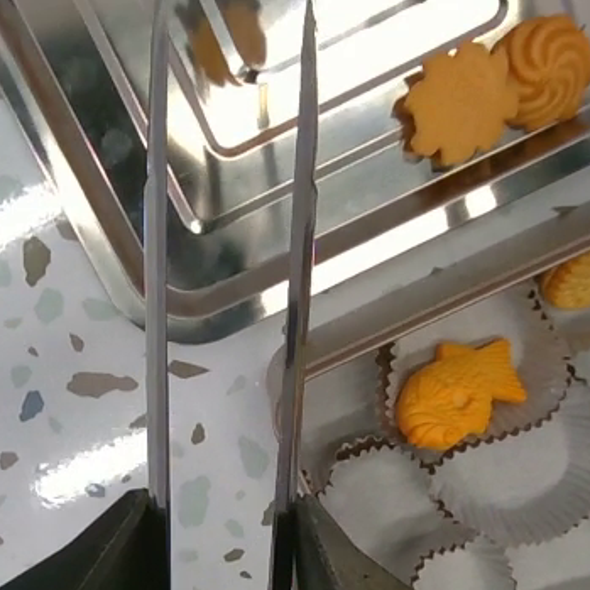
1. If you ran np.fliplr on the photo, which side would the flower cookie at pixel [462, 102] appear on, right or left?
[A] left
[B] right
A
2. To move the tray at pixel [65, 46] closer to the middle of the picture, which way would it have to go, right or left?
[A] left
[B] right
B
